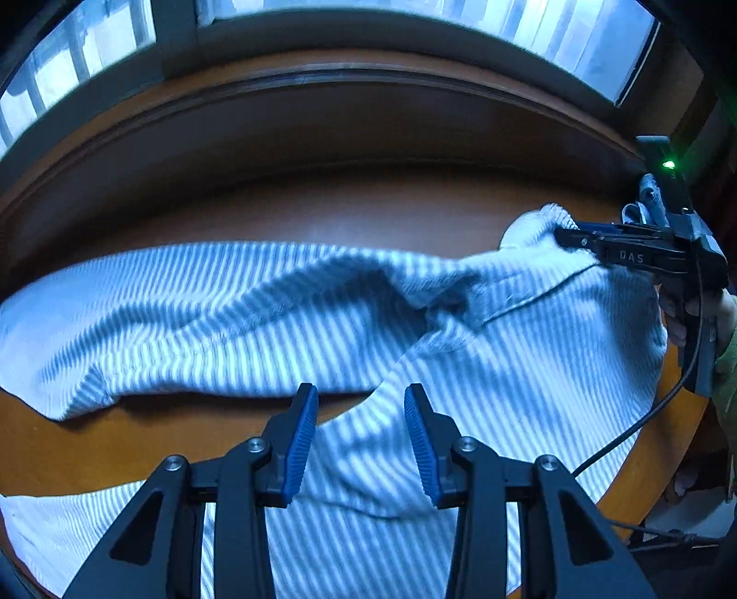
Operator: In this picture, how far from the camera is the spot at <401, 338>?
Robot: 14.7 centimeters.
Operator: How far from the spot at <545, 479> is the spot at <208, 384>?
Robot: 14.1 centimeters.
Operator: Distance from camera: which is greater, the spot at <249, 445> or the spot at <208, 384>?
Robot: The spot at <208, 384>.
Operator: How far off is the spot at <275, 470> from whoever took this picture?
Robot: 6.7 centimeters.
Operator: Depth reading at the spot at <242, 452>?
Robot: 6.9 centimeters.
